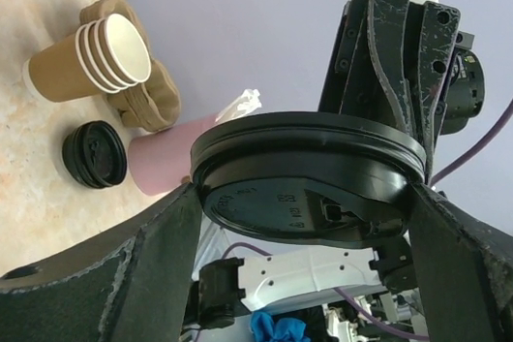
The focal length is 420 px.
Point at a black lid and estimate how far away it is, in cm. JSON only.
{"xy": [92, 145], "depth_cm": 55.0}
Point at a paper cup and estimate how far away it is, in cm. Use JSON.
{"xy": [120, 39], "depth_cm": 50.9}
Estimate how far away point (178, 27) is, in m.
0.838
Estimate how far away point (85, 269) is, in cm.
7.3
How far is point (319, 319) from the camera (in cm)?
100.7
